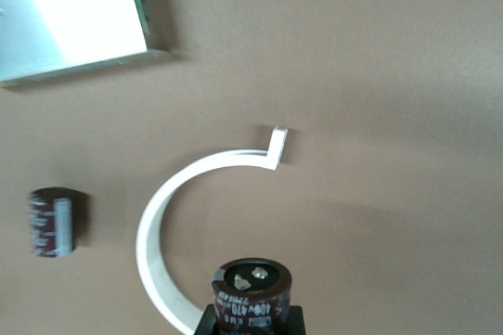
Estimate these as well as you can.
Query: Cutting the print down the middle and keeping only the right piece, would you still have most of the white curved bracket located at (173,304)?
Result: no
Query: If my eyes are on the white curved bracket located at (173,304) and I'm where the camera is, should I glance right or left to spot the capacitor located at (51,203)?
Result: left
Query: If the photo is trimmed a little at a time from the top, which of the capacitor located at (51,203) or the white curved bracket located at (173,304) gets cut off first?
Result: the capacitor
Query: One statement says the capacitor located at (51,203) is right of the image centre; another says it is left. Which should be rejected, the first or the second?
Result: the first
